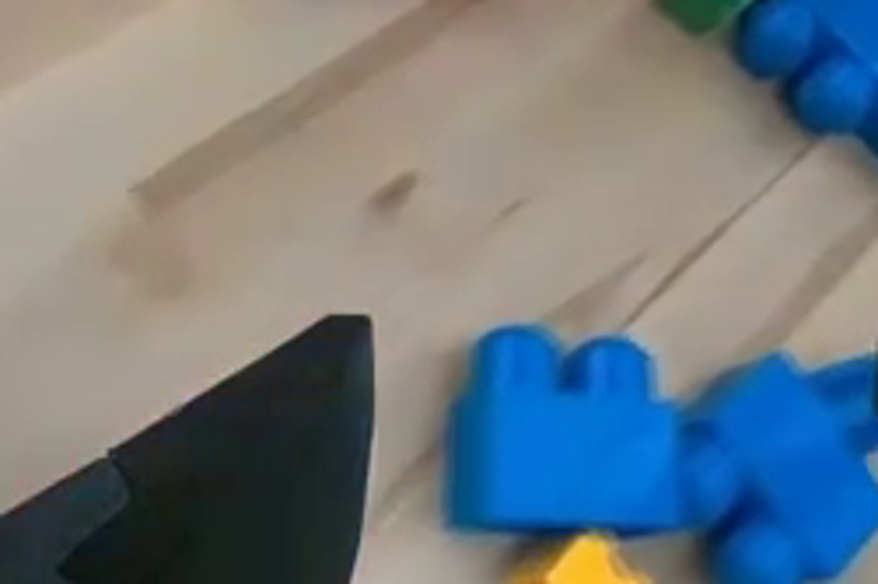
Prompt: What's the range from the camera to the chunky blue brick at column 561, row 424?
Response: 33.0cm.

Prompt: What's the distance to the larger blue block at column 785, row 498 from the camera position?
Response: 35.3cm.

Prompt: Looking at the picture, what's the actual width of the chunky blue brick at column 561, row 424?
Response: 7.0cm.

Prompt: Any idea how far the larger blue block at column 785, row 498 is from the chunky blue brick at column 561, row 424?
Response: 8.0cm.

